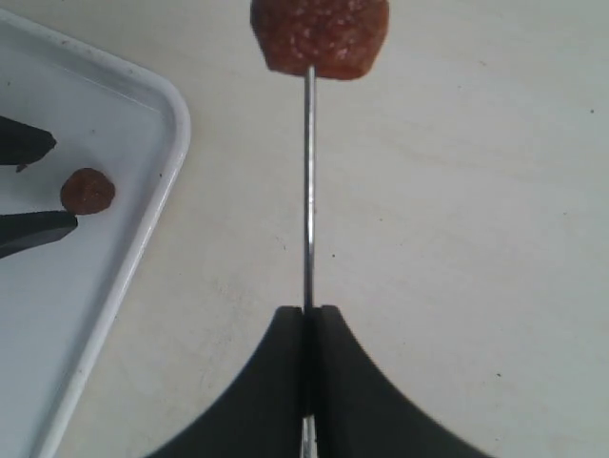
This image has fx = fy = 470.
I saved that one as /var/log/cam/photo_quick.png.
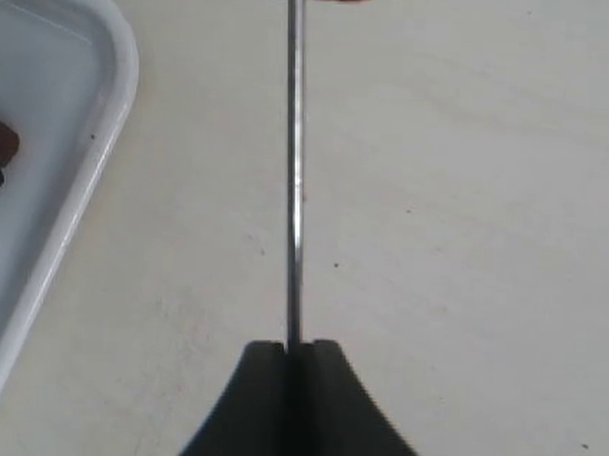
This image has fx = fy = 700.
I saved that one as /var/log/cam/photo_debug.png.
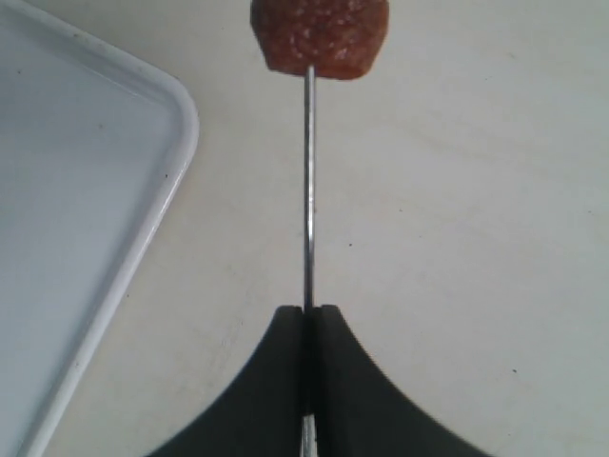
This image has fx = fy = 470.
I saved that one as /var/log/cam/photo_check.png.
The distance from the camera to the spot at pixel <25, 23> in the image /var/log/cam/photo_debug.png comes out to 23.0 centimetres.
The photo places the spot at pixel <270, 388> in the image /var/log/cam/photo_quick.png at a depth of 7.9 centimetres.
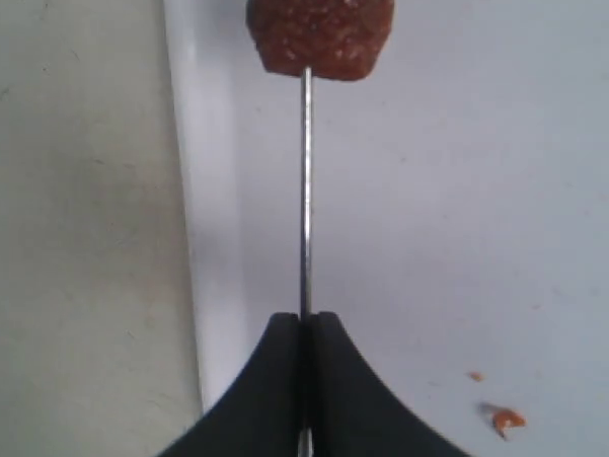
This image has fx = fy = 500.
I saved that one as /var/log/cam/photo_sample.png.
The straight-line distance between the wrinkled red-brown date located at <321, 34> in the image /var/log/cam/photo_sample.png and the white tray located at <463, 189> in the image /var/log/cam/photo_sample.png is 5.7 centimetres.
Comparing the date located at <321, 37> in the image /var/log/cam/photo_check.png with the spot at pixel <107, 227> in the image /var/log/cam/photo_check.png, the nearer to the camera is the date located at <321, 37> in the image /var/log/cam/photo_check.png.
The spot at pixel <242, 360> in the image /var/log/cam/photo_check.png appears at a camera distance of 20.9 centimetres.
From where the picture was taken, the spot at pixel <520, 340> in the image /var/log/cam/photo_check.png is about 17.5 centimetres away.
